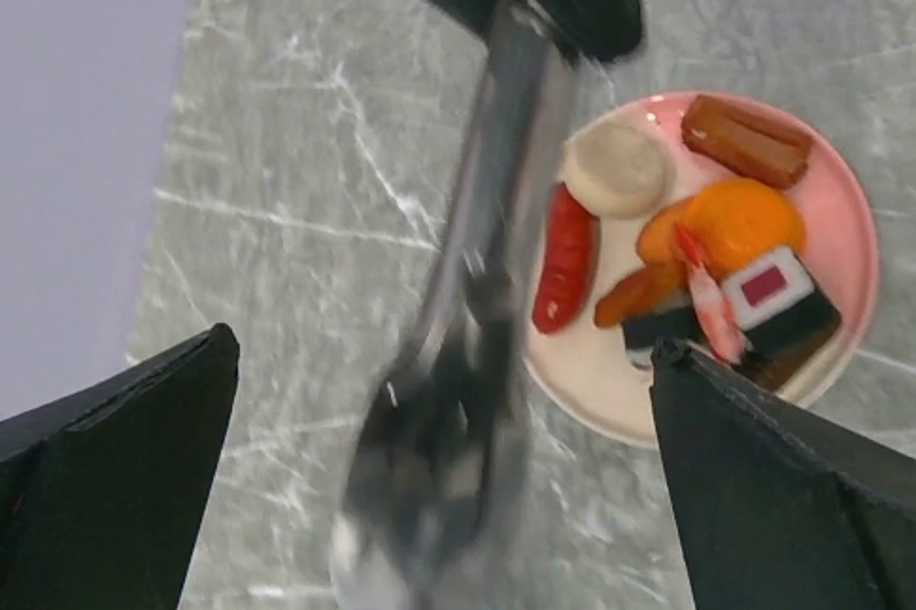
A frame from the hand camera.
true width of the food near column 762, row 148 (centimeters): 3
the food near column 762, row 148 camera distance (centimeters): 41
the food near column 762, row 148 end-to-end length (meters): 0.07
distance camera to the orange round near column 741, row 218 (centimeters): 38
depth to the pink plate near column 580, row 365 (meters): 0.44
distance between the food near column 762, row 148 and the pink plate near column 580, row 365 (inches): 6
